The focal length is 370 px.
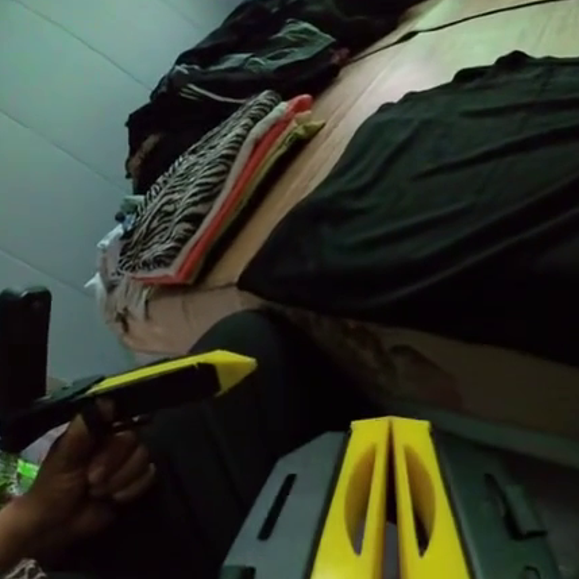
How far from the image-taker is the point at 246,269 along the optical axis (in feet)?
1.823

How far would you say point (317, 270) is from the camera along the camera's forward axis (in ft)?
1.470

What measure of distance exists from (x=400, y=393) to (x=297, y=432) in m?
0.137

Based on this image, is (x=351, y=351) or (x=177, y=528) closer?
(x=177, y=528)

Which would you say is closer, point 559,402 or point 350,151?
point 559,402

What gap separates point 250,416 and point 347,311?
0.501ft

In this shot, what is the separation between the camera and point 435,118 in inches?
20.18

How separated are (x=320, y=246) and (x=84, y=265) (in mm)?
2070

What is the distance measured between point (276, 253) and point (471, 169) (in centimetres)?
26.5

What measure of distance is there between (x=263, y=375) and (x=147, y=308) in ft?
2.448

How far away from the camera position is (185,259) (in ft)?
2.399

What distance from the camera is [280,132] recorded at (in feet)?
2.660

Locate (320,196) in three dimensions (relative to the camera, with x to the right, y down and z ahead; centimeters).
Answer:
(3.8, -12.9, 53.6)

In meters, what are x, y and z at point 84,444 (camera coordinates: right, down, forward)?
(-0.167, 0.102, 0.265)

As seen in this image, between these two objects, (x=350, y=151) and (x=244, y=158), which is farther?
(x=244, y=158)

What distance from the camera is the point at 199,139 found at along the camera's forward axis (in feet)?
4.102

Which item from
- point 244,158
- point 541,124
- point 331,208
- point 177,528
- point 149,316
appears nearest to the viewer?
point 177,528

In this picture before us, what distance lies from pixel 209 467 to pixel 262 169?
2.014ft

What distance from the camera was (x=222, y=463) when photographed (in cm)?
34.9

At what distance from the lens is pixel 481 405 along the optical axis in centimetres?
34.0

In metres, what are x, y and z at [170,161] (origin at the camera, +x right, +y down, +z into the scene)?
(-0.407, -0.447, 1.299)

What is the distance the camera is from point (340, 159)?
0.611 metres

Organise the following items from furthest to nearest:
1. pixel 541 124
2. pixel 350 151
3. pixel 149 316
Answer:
pixel 149 316
pixel 350 151
pixel 541 124
